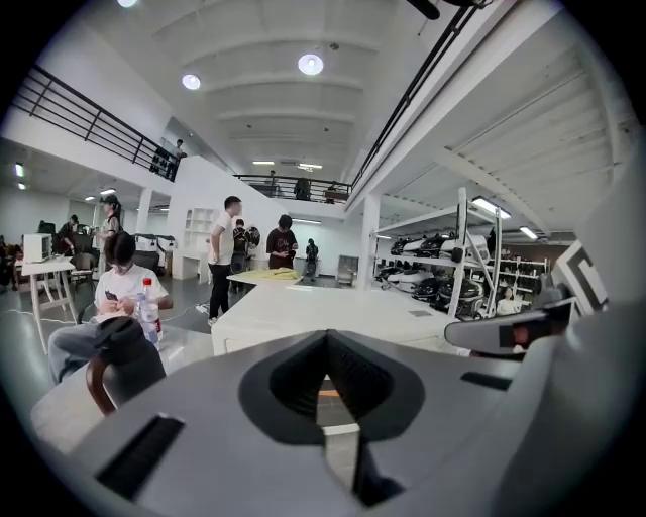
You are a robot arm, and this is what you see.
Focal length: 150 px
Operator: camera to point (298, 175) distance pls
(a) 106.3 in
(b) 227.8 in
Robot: (b)
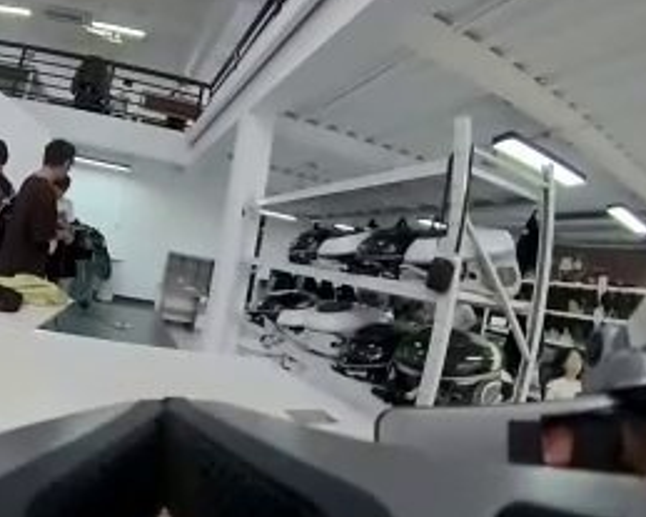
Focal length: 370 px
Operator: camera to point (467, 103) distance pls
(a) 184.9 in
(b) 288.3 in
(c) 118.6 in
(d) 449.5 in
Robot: (c)
